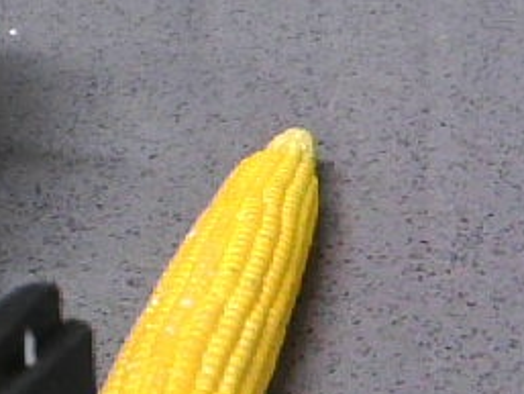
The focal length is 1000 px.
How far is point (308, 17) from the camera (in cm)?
58.5
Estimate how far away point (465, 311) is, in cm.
40.3
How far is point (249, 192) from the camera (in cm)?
39.8
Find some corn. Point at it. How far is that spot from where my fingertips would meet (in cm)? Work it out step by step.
Where the fingertips would meet: at (421, 348), depth: about 11.7 cm
Corn: at (221, 321), depth: about 34.2 cm
Ahead = object depth - fingertip depth = 34.2 - 11.7 = 22.5 cm
Right of the fingertips: about -6.2 cm
Down from the fingertips: about 5.3 cm
Distance = sqrt(ahead^2 + right^2 + down^2) = sqrt(22.5^2 + (-6.2)^2 + 5.3^2) = 23.9 cm
